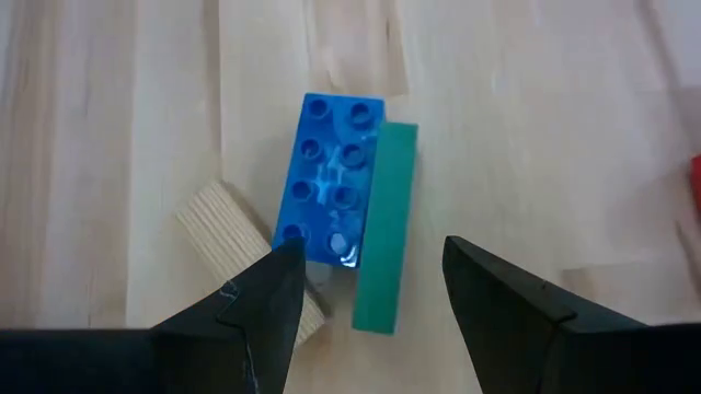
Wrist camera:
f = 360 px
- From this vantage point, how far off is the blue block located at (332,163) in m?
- around 0.124 m
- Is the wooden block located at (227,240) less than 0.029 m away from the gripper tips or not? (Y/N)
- N
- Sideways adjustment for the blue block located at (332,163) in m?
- left by 0.017 m
